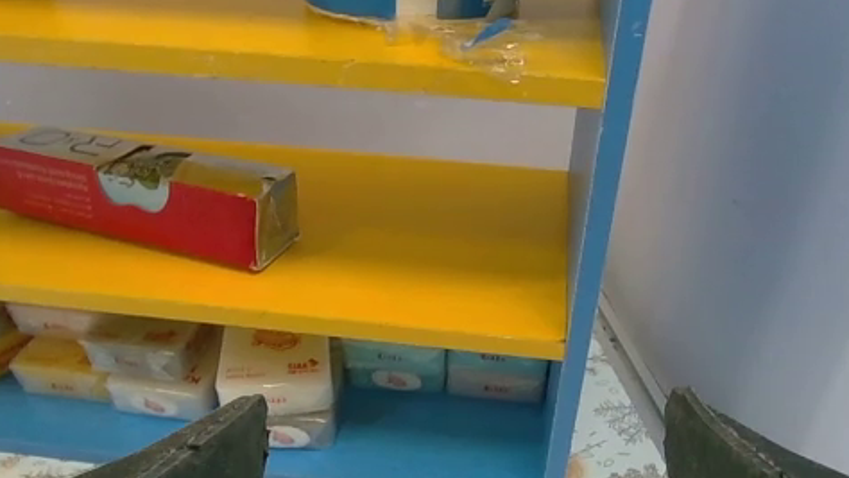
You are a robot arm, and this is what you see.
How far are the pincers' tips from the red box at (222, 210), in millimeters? 275
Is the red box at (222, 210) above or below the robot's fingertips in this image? above
